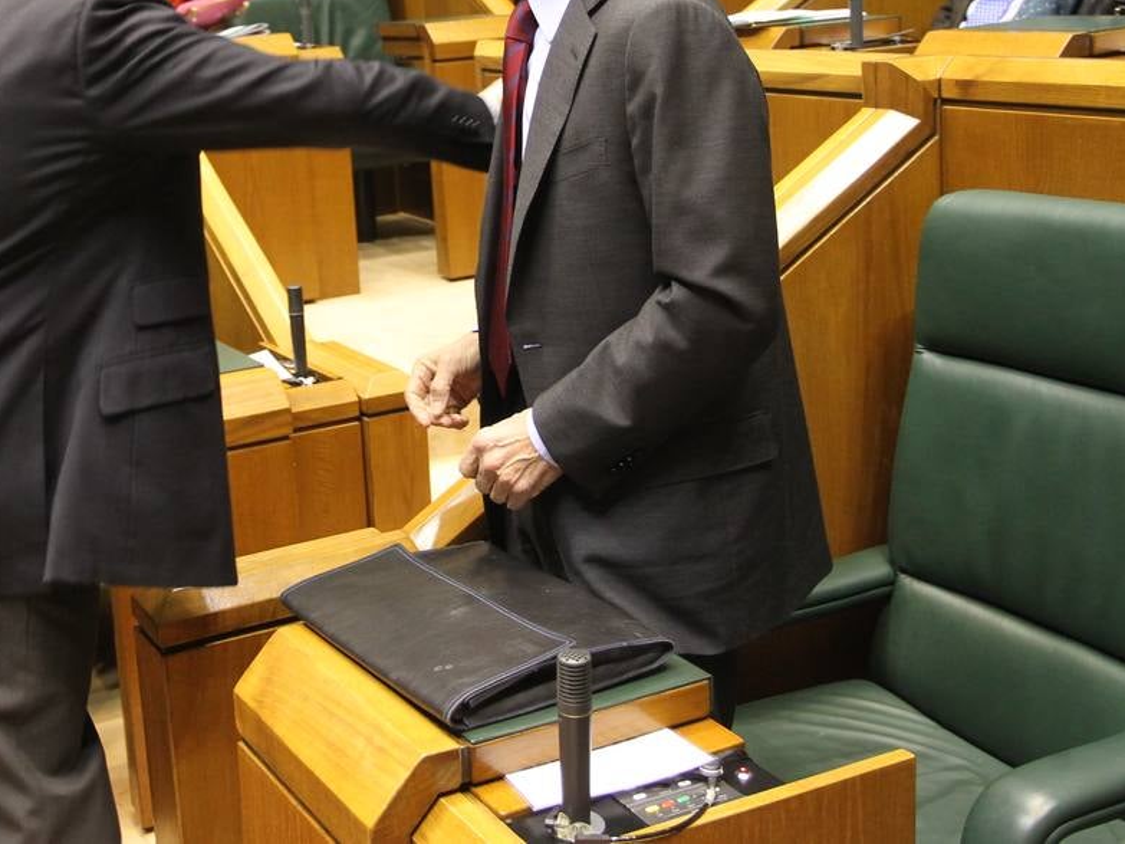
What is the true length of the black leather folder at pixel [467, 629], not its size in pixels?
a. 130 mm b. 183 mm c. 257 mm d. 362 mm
d
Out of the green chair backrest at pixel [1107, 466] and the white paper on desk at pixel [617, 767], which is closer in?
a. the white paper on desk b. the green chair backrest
a
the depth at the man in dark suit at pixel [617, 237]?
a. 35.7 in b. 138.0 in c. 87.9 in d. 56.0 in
c
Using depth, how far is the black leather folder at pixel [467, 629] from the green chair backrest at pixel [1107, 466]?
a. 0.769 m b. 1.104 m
a
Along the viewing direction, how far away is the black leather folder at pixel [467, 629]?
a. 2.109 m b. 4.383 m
a
